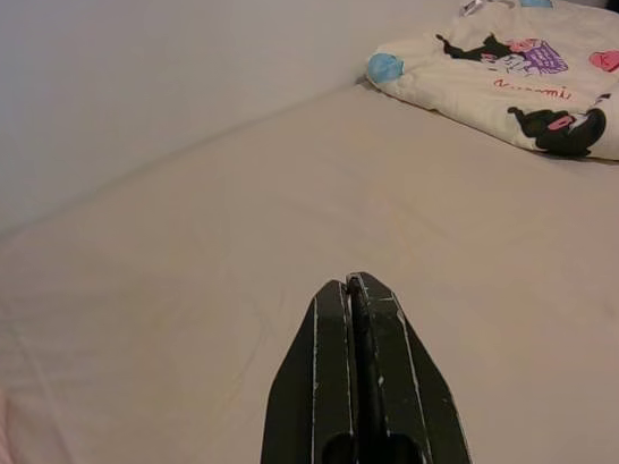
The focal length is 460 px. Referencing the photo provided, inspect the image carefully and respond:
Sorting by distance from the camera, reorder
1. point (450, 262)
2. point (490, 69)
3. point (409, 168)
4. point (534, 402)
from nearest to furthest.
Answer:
point (534, 402) → point (450, 262) → point (409, 168) → point (490, 69)

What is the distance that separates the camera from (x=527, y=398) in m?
0.481

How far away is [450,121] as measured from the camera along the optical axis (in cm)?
93.0

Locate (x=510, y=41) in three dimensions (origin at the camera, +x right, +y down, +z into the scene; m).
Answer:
(0.494, -0.467, 1.154)

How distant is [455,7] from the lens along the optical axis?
1.192 metres

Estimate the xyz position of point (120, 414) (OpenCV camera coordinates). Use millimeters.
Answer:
(-217, 210, 536)

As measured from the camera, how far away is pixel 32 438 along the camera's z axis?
536 mm

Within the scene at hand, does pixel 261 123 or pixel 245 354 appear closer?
pixel 245 354

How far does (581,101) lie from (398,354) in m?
0.938

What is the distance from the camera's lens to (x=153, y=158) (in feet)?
2.969

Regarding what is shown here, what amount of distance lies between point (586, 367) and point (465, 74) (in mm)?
687

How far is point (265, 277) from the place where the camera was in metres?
0.658

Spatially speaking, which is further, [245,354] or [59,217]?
[59,217]

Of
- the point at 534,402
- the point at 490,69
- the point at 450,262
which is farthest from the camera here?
the point at 490,69

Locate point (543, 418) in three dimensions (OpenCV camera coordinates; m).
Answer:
(0.237, 0.188, 0.465)

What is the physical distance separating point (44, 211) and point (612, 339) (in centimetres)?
89.0

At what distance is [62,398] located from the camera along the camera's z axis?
1.854 feet

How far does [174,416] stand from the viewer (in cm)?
52.1

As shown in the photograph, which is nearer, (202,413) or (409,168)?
(202,413)

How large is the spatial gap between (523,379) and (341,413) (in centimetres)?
50.2

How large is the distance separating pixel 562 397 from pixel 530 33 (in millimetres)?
997

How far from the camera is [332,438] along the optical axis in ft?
0.214

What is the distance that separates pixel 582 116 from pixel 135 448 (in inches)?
33.06
